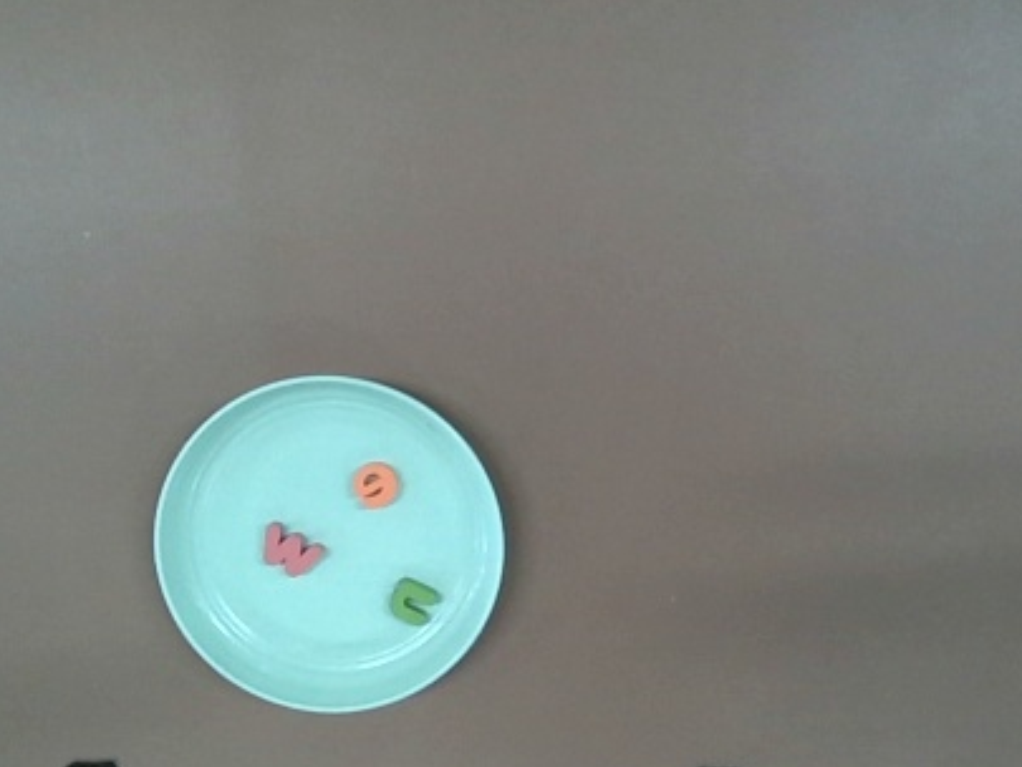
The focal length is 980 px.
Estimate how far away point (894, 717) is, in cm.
59.5
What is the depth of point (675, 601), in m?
0.58
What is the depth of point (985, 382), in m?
0.56
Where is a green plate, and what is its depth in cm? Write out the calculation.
Location: (210, 460)
Edge pixels: (155, 544), (505, 544)
Size in the image = 505 − 155 = 350 px
True size ≈ 20.1 cm
Distance = focal length × true size ÷ size in the image = 980 × 20.1 ÷ 350 = 56.3 cm
